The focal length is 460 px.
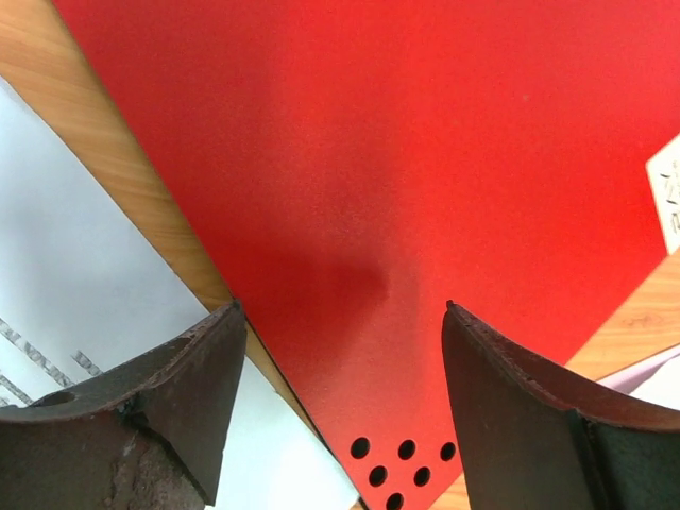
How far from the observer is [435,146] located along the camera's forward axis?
176 millimetres

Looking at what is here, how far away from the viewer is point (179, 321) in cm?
14.4

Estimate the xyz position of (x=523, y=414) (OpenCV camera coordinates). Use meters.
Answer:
(0.033, 0.029, 0.081)

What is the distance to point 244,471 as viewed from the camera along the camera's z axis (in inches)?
6.31

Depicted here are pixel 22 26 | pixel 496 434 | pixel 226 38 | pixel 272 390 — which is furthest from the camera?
pixel 272 390

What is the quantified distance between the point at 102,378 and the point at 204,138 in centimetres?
7.7

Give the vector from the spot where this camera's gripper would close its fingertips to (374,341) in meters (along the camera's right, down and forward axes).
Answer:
(0.012, 0.013, 0.022)

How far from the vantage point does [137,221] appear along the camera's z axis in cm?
13.5

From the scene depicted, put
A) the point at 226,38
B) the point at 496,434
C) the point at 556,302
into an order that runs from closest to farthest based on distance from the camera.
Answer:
the point at 496,434 → the point at 226,38 → the point at 556,302

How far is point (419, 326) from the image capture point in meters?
0.180

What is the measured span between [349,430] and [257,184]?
0.096m

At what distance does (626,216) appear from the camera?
23.3cm

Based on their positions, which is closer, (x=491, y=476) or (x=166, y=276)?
(x=491, y=476)

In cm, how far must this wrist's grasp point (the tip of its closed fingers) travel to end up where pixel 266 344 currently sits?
2.8

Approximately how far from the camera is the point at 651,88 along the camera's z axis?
235 mm

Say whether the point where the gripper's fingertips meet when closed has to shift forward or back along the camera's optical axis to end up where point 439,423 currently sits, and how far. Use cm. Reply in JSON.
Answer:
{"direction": "forward", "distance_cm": 4.1}

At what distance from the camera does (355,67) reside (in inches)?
6.21

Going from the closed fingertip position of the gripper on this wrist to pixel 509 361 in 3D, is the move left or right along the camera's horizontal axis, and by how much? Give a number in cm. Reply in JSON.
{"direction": "right", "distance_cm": 3.4}

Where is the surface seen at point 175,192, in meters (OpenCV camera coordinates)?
(-0.048, -0.018, 0.135)

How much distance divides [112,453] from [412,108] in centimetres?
14.7

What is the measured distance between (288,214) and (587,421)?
109 millimetres

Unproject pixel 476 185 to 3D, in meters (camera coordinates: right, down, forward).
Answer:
(0.056, -0.028, 0.186)

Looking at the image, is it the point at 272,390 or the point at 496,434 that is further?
the point at 272,390

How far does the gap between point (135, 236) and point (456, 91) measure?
0.419ft

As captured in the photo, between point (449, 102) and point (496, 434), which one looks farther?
point (449, 102)

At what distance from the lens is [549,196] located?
0.677 ft

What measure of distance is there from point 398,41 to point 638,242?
17.1 cm
